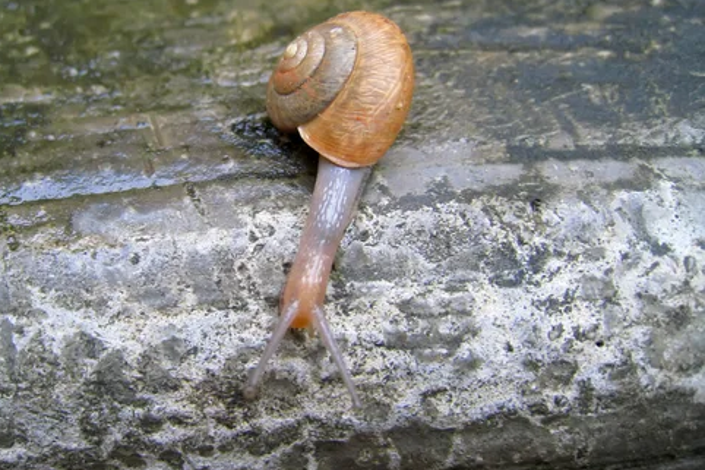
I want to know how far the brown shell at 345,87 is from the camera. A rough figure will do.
13 cm
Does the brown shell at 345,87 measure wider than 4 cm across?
no
